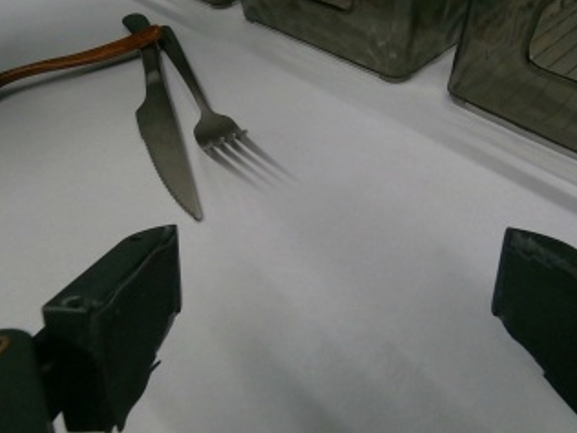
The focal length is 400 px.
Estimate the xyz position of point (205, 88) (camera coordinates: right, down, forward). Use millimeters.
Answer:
(-51, -79, 245)

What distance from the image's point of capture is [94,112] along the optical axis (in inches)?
9.57

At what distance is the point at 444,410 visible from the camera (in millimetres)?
117

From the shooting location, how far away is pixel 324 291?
14.7cm

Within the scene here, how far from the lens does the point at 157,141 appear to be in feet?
0.698

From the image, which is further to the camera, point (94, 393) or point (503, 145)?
point (503, 145)

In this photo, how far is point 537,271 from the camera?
81 mm

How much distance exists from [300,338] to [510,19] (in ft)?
0.510

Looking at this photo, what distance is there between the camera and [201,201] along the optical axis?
0.602 ft

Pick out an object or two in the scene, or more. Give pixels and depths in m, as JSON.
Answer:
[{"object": "wooden spoon", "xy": [22, 73], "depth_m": 0.257}, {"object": "knife", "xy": [167, 145], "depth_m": 0.209}, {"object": "fork", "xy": [212, 116], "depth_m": 0.222}]

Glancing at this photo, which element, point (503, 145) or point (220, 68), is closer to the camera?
point (503, 145)

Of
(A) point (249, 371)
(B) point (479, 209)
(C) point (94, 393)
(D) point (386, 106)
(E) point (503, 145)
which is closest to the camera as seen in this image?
(C) point (94, 393)

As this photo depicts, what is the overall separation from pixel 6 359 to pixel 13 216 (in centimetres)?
16.5

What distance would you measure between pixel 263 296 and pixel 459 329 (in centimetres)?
6.9

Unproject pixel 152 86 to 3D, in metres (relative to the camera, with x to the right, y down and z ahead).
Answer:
(-0.084, -0.080, 0.247)

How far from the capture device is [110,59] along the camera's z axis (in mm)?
286

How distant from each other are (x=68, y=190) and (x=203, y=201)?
73 millimetres

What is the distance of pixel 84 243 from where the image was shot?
176 millimetres
